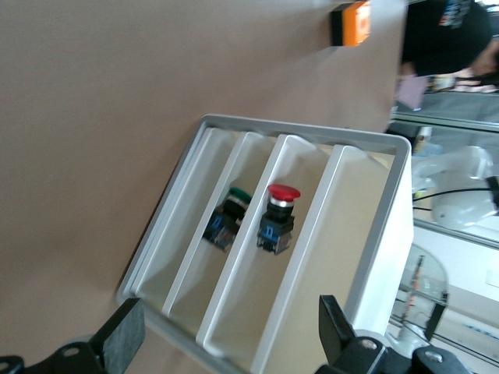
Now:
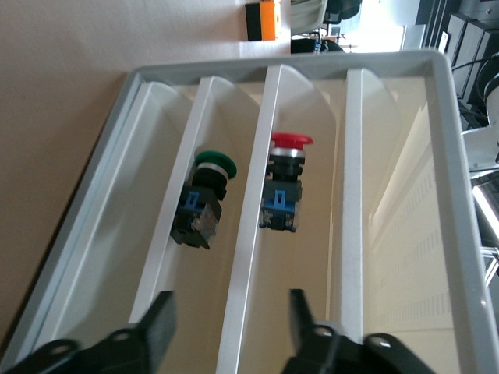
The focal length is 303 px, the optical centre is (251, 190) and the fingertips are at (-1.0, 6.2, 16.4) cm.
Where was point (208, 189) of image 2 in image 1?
[228, 216]
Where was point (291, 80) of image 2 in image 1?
[296, 144]
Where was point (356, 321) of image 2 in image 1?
[274, 326]
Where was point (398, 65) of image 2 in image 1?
[375, 146]
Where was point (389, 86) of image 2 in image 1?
[374, 156]
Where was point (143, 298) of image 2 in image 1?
[179, 276]
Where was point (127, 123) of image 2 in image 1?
[193, 158]
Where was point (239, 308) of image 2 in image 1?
[219, 297]
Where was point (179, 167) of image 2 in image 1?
[214, 197]
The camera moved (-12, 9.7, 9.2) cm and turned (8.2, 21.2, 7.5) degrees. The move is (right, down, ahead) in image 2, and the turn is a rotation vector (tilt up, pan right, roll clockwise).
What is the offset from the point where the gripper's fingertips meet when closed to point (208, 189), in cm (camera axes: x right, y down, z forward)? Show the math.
Match in image 1: (228, 216)
Lens distortion: small
Corrected for the turn = (228, 216) rotated by (-8.2, -21.2, -7.5) degrees = (112, 277)
Parallax in x = 112 - 208 = -96 px
Pixels from centre = 112 - 251 = -139 px
Depth = (focal length * move right - pixels from centre * move ahead) / parallax = (303 * (-12) - (-139) * 9.2) / (-96) = (-3636 - (-1278.8)) / (-96) = -2357.2 / (-96) = 24.6 cm
Right of the camera = (x - centre x) * depth / focal length = (208 - 251) * 24.6 / 303 = -3.5 cm
Down from the camera = (y - centre y) * depth / focal length = (189 - 190) * 24.6 / 303 = -0.1 cm
Offset = (right, down, depth) - fingertips = (-3.5, -0.1, 24.6) - (-1.0, 6.2, 16.4) = (-2.5, -6.3, 8.2) cm
If I closed now, would that point be between the fingertips? no
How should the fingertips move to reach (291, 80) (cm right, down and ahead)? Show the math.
Match in image 1: (296, 144)
Lens distortion: small
Corrected for the turn = (296, 144) rotated by (-8.2, -21.2, -7.5) degrees = (179, 190)
Parallax in x = 179 - 291 = -112 px
Pixels from centre = 179 - 251 = -72 px
Depth = (focal length * move right - pixels from centre * move ahead) / parallax = (303 * (-12) - (-72) * 9.2) / (-112) = (-3636 - (-662.4)) / (-112) = -2973.6 / (-112) = 26.6 cm
Right of the camera = (x - centre x) * depth / focal length = (291 - 251) * 26.6 / 303 = 3.5 cm
Down from the camera = (y - centre y) * depth / focal length = (80 - 190) * 26.6 / 303 = -9.7 cm
Offset = (right, down, depth) - fingertips = (3.5, -9.7, 26.6) - (-1.0, 6.2, 16.4) = (4.5, -15.9, 10.2) cm
If I closed now, would that point be between the fingertips? no
